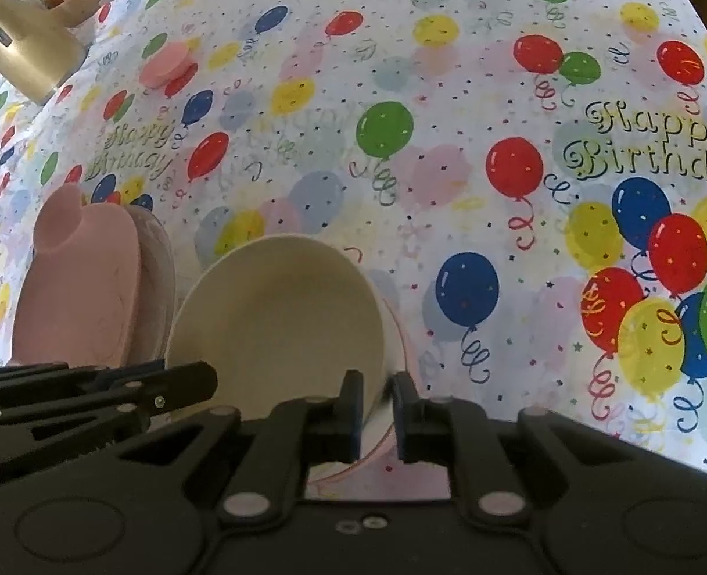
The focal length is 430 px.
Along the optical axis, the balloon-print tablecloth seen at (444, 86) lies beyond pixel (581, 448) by 9.3 in.
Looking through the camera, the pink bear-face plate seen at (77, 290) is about 13.3 in away.
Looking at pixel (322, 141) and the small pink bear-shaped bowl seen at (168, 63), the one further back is the small pink bear-shaped bowl seen at (168, 63).
